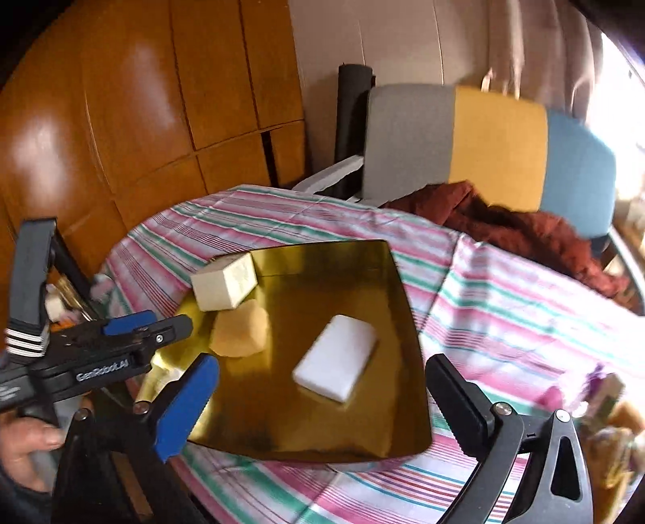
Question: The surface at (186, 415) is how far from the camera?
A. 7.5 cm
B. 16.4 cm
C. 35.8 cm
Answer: A. 7.5 cm

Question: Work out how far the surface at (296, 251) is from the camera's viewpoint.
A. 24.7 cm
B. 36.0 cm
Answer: B. 36.0 cm

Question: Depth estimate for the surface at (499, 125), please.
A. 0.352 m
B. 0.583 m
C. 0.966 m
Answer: B. 0.583 m

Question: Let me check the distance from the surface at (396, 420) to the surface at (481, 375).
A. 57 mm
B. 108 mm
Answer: B. 108 mm

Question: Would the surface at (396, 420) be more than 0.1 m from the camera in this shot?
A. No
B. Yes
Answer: B. Yes

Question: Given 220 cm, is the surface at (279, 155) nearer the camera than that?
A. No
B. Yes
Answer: B. Yes

